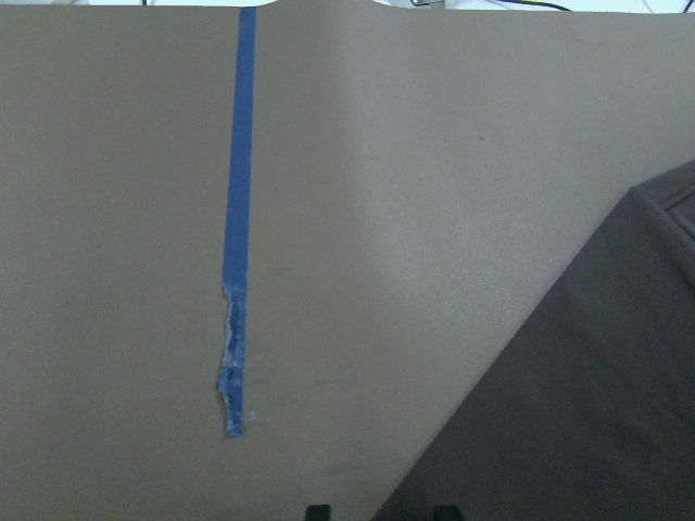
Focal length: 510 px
The point at <97, 70> has a depth from the camera of 27.0 centimeters.
Comparing how far the point at <382, 254> and the point at <552, 39> are from the camera, the nearer is the point at <382, 254>.
In this image, the depth of the point at <353, 417> is roughly 17.9 centimeters.
The point at <100, 176> has a depth from the camera of 23.1 centimeters.
The point at <217, 382> lies at roughly 18.2 centimeters from the camera.
